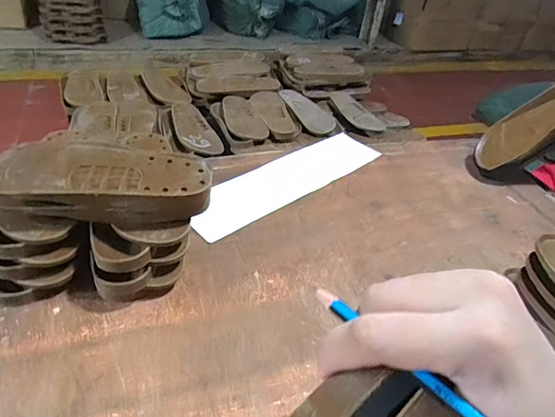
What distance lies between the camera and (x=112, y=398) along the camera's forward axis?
0.387 metres

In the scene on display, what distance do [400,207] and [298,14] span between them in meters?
2.326

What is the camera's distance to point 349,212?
0.636m

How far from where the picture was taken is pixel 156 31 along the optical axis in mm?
2434

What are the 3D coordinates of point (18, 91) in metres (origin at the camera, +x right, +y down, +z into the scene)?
(-1.299, -0.589, 2.050)

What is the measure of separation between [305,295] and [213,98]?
0.888 m

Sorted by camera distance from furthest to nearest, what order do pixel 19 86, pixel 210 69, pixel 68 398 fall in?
1. pixel 19 86
2. pixel 210 69
3. pixel 68 398

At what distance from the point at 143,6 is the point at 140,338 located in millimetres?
2415

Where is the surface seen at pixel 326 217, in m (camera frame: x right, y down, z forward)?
(0.074, 0.014, 0.619)

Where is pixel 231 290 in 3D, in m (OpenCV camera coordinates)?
(-0.056, 0.100, 0.498)

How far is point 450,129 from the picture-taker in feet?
6.476

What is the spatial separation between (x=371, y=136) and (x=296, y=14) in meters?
1.798

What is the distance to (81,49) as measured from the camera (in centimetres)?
227.8

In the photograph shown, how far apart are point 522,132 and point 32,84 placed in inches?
88.98

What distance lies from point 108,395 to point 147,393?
0.118ft

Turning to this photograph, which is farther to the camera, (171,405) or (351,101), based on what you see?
(351,101)

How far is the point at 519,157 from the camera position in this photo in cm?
71.1

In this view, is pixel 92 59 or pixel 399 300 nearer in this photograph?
pixel 399 300

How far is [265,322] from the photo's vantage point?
469 millimetres

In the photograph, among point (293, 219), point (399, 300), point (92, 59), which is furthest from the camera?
point (92, 59)

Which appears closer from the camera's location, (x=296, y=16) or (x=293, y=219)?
(x=293, y=219)

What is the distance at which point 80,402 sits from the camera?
0.383 m

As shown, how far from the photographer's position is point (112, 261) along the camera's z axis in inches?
16.83
